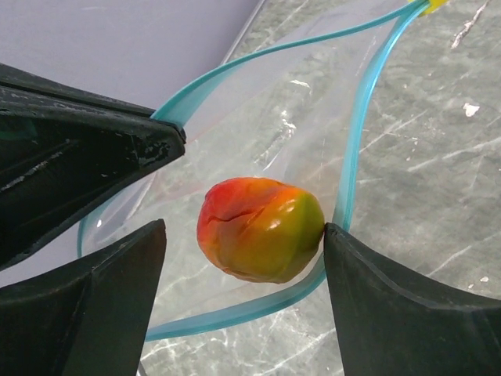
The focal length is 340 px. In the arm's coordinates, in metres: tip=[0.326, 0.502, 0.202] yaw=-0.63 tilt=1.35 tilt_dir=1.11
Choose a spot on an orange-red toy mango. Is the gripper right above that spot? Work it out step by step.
Orange-red toy mango: pixel (260, 225)
Where the gripper would land: (242, 229)
Error right in the image ≈ 0.013 m
Error up in the image ≈ -0.001 m
Image right, in the arm's axes = (cos(yaw), sin(yaw)) = (cos(-0.63), sin(-0.63)) = (0.808, -0.589)
Image up, in the arm's axes = (-sin(yaw), cos(yaw)) = (0.589, 0.808)
Move = error right × image right + error up × image up = 0.013 × (0.808, -0.589) + (-0.001) × (0.589, 0.808) = (0.010, -0.008) m
Goal = tip + move = (0.326, 0.502) + (0.010, -0.008) = (0.336, 0.494) m
Distance to move = √(0.010² + (-0.008)²) = 0.013 m
Lined up (within 0.02 m)? 0.013 < 0.02, so yes
